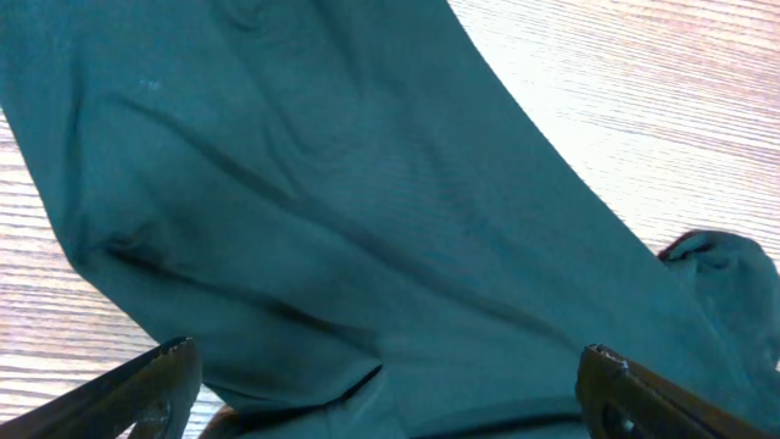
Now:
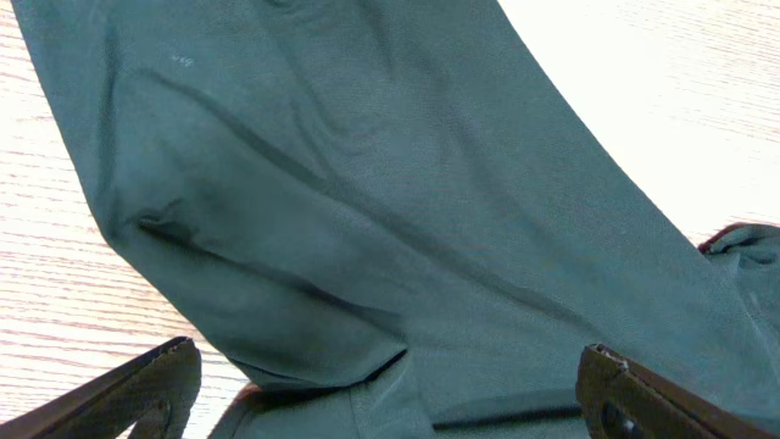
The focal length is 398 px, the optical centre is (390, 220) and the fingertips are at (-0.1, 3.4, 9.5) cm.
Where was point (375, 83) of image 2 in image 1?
[345, 103]
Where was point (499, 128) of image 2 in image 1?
[464, 145]
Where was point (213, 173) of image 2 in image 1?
[185, 197]
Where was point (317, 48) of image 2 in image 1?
[286, 70]
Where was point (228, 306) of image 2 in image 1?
[201, 329]
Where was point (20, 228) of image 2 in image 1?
out of view
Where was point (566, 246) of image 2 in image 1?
[534, 259]
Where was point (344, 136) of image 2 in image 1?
[314, 155]
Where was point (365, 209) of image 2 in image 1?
[338, 228]
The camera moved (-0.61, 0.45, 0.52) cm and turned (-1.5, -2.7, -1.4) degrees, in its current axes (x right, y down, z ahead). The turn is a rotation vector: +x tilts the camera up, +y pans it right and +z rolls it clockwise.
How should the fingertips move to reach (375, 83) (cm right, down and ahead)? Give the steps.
In image 1: (345, 103)
Lens distortion: small
With the camera's turn undone = (345, 103) rotated by (1.5, 2.7, 1.4) degrees = (367, 91)
Shift in x = 367 − 375 = -8 px, too small to triangulate
Depth by eye ≈ 25.7 cm
Right of the camera = (x − centre x) × depth ÷ focal length = (375 − 390) × 25.7 ÷ 398 = -1.0 cm
Down from the camera = (y − centre y) × depth ÷ focal length = (83 − 220) × 25.7 ÷ 398 = -8.8 cm
Offset = (right, down, depth) − fingertips = (-1.0, -8.8, 25.7) − (-0.1, 3.4, 9.5) = (-0.9, -12.2, 16.2) cm
Between the fingers? no
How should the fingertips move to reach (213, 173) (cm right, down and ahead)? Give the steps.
In image 1: (185, 197)
Lens distortion: small
With the camera's turn undone = (185, 197) rotated by (1.5, 2.7, 1.4) degrees = (209, 182)
Shift in y = 182 − 173 = 9 px, too small to triangulate
Depth by eye ≈ 24.4 cm
Right of the camera = (x − centre x) × depth ÷ focal length = (213 − 390) × 24.4 ÷ 398 = -10.9 cm
Down from the camera = (y − centre y) × depth ÷ focal length = (173 − 220) × 24.4 ÷ 398 = -2.9 cm
Offset = (right, down, depth) − fingertips = (-10.9, -2.9, 24.4) − (-0.1, 3.4, 9.5) = (-10.8, -6.3, 14.9) cm
Between the fingers? no
